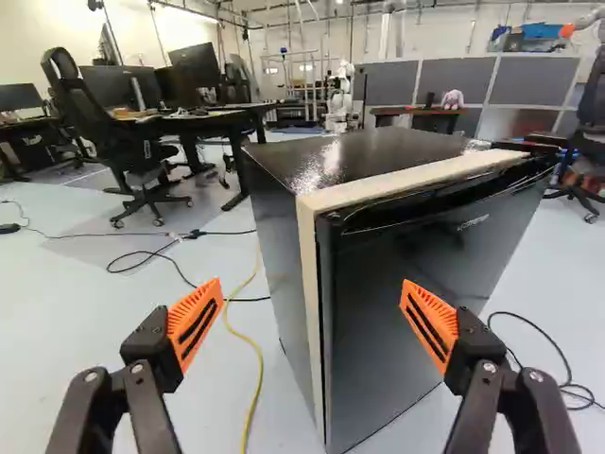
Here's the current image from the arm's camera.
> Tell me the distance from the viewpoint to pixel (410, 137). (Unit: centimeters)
About 52.3 cm.
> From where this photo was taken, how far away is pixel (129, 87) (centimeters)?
About 187.3 cm.
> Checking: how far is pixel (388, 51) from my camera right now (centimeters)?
About 325.1 cm.
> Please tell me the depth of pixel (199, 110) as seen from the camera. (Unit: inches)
About 67.4 in.
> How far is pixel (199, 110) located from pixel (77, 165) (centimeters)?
About 366.9 cm.
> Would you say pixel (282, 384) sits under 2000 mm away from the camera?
Yes.
